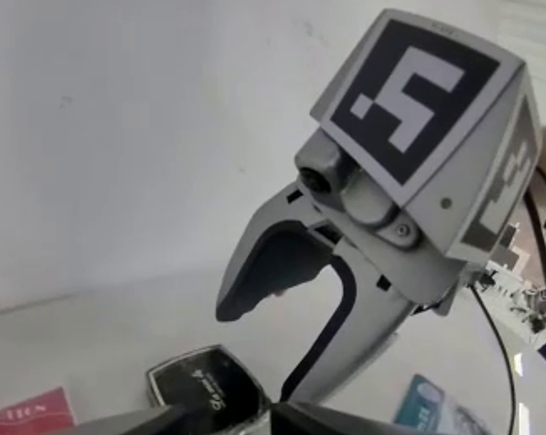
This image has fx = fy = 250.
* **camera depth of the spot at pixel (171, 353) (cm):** 16.2
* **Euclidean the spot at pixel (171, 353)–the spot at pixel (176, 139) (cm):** 19.1
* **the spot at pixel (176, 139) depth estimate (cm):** 22.8
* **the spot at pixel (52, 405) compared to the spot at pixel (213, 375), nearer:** spot at pixel (52, 405)
